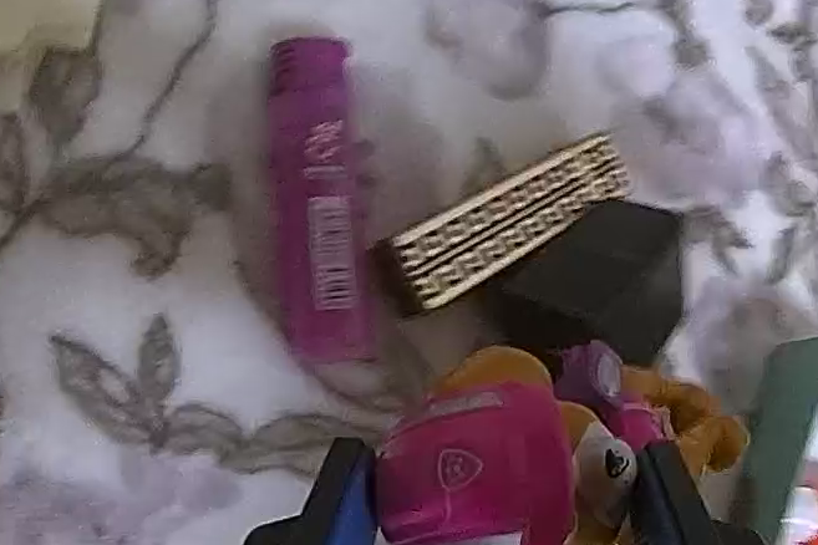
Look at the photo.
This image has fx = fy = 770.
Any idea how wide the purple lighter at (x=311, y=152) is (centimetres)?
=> 2.1 cm
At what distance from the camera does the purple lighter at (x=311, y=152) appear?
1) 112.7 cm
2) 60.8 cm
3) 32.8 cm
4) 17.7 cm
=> 4)
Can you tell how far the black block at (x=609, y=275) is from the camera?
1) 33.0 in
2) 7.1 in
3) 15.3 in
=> 2)
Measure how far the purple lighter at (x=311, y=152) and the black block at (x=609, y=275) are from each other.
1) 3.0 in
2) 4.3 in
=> 1)
